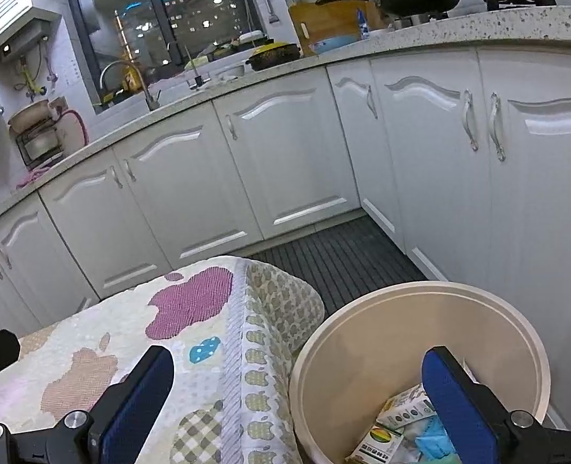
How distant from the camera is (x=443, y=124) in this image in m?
0.575

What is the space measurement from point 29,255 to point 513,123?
154.9 centimetres

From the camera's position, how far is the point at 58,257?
1.246 meters

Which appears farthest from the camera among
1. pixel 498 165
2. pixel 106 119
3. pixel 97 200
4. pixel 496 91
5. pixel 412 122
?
pixel 106 119

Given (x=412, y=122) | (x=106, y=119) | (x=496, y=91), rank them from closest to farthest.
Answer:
(x=496, y=91) < (x=412, y=122) < (x=106, y=119)

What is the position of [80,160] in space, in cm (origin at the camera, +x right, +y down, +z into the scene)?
(-87.2, -32.1, 118.3)

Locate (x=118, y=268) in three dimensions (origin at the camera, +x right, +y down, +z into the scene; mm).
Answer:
(-810, 162, 1439)

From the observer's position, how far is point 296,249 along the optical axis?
56.27 inches

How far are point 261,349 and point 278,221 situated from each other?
1185mm

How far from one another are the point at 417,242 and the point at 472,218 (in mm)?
357

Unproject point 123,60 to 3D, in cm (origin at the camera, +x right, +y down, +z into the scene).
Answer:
(-92.0, -99.7, 153.0)

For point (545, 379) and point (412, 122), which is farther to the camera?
point (412, 122)

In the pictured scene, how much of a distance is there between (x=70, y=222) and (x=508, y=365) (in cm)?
161.9

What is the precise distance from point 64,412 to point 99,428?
0.322 metres

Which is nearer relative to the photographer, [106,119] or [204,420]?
[204,420]

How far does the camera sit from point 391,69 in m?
0.692

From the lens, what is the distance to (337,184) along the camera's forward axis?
1.430m

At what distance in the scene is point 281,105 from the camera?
4.090 ft

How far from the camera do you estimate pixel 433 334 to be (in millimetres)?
395

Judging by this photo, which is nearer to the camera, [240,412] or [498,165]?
[240,412]

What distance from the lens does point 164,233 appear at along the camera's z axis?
1.407 metres

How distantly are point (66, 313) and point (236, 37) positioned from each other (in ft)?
5.566

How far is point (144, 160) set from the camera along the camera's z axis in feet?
4.105
